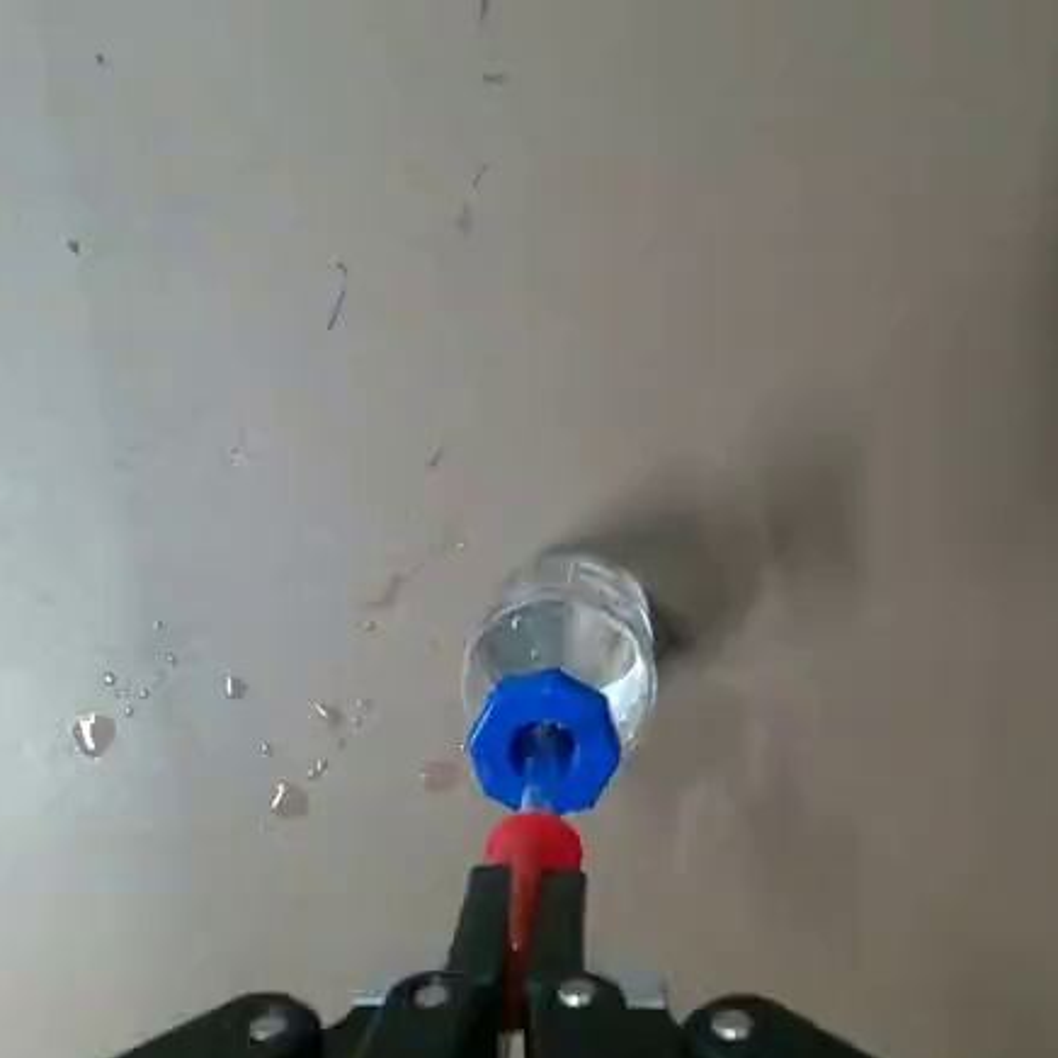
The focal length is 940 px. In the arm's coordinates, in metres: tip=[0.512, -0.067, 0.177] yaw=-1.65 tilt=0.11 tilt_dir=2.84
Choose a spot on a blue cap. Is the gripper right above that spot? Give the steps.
Blue cap: at (537, 741)
Going straight down, the gripper lands at: (556, 745)
Offset right in the image ≈ -0.004 m
Offset up in the image ≈ 0.000 m
Image right, in the arm's axes = (cos(yaw), sin(yaw)) = (cos(-1.65), sin(-1.65)) = (-0.079, -0.997)
Image up, in the arm's axes = (-sin(yaw), cos(yaw)) = (0.997, -0.079)
Move = offset right × image right + offset up × image up = -0.004 × (-0.079, -0.997) + 0.000 × (0.997, -0.079) = (0.000, 0.004) m
Goal = tip + move = (0.512, -0.067) + (0.000, 0.004) = (0.512, -0.063) m
Distance to move = √(0.000² + 0.004²) = 0.004 m
Lined up (within 0.02 m)? 0.004 < 0.02, so yes
